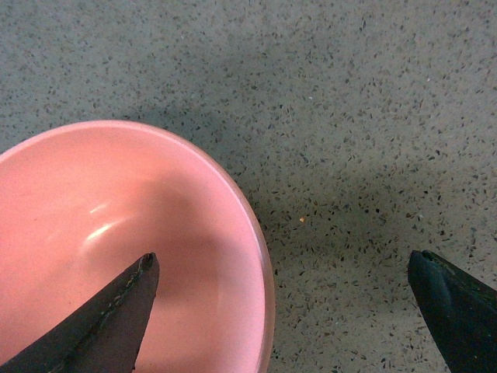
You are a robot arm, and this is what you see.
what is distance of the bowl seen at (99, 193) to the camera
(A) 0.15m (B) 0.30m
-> A
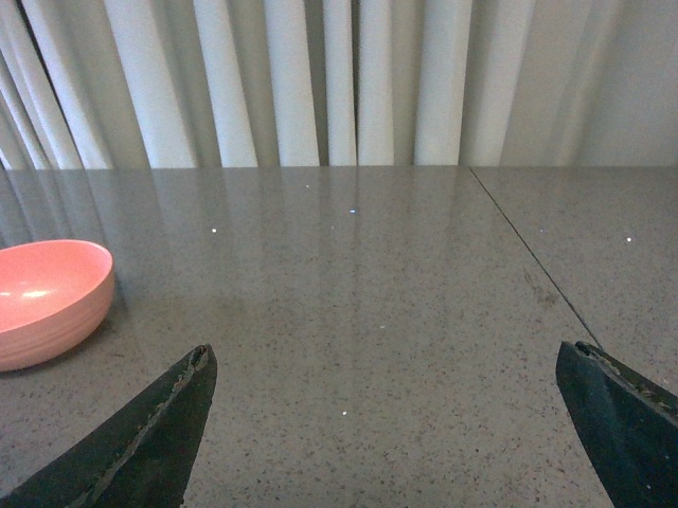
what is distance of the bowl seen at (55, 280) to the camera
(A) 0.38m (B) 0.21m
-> A
